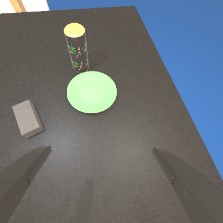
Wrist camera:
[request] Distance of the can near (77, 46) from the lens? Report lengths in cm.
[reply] 32.3 cm
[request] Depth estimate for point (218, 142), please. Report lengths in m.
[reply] 1.165 m
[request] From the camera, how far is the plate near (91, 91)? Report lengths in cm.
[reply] 38.6 cm
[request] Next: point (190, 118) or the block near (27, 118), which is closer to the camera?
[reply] the block near (27, 118)
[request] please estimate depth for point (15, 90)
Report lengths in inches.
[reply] 14.5 in
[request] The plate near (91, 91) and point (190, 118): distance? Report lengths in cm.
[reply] 30.8 cm
